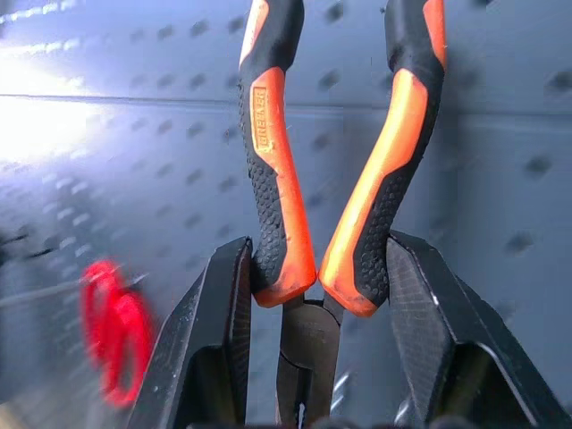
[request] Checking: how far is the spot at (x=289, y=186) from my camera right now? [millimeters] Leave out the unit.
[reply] 87
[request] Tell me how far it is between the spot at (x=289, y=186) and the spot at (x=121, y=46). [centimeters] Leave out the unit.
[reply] 16.9
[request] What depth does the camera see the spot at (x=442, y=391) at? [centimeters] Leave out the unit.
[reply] 6.4
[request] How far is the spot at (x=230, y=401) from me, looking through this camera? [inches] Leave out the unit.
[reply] 2.6
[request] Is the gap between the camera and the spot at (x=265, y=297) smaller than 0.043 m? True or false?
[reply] false
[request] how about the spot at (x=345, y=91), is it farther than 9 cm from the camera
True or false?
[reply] true
